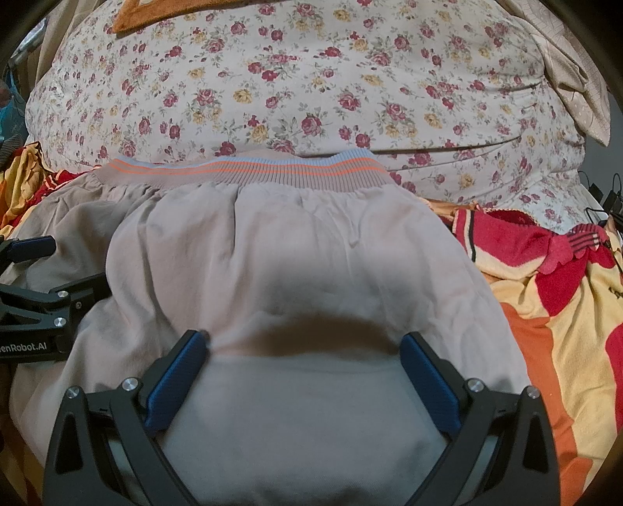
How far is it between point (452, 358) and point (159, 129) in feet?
1.376

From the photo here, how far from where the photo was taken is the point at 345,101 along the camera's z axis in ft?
0.827

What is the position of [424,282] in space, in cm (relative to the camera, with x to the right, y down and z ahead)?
(6.9, 1.0, 12.1)

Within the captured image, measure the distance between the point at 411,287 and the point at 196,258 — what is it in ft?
0.383

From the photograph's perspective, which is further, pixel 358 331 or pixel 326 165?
pixel 326 165

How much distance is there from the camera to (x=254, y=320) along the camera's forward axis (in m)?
0.110

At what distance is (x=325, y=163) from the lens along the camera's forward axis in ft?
0.669

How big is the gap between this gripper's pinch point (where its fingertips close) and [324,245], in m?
0.049

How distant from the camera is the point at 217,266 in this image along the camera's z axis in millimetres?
117

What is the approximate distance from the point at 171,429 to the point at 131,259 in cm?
8.8

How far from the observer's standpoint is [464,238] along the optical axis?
212 mm

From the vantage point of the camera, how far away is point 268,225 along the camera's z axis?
13.3 centimetres

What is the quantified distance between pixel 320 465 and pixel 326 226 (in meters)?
0.124

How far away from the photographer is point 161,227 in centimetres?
11.7

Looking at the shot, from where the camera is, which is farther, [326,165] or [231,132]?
[231,132]

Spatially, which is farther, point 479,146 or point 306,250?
point 479,146

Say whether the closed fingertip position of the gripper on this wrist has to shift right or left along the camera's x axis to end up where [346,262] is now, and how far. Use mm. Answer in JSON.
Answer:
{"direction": "right", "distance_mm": 24}

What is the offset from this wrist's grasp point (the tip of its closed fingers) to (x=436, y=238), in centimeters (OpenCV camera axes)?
(8.6, -5.4, 0.7)

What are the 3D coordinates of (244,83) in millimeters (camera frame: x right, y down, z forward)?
(-77, -248, 250)

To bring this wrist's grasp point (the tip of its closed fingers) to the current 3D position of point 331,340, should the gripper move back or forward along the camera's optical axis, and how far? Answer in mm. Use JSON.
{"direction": "back", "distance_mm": 22}

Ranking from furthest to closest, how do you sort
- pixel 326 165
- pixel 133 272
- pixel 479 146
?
pixel 479 146 → pixel 326 165 → pixel 133 272

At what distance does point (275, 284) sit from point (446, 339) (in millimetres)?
91

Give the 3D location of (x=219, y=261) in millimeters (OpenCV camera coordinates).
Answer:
(-42, -2, 119)

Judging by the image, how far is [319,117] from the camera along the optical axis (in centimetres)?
25.9

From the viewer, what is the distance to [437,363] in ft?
0.256

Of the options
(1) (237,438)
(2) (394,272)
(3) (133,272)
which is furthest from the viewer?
(2) (394,272)

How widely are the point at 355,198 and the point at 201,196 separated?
112 millimetres
